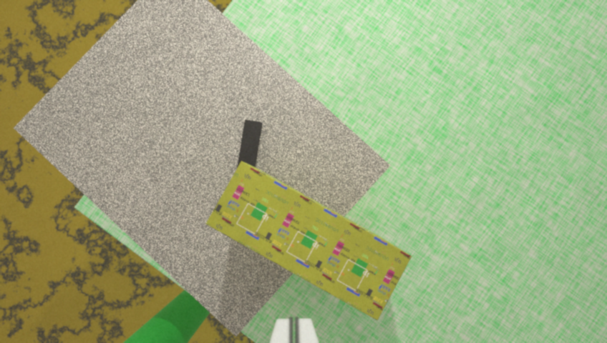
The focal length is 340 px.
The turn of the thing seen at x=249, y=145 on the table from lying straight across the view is 81 degrees.
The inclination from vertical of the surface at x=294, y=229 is 90 degrees.
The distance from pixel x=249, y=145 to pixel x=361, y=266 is 11.0 inches.
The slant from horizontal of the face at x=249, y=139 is 0 degrees.
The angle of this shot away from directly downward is 3 degrees.
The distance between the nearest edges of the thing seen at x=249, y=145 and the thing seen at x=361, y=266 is 0.2 inches.
